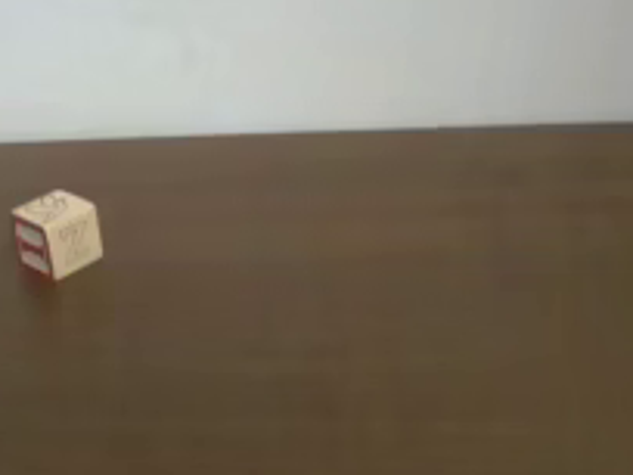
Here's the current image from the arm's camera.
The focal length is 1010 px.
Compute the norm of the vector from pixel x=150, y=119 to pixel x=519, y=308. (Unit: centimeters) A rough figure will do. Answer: They're about 29 cm apart.
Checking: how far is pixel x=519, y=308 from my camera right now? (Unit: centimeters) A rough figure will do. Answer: Around 46 cm.
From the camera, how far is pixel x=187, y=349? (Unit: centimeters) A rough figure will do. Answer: It's 43 cm away.
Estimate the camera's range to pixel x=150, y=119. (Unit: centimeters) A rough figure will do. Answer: The depth is 64 cm.
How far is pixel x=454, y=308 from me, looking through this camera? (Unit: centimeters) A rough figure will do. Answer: About 46 cm.
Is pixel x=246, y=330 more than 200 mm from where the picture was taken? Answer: yep
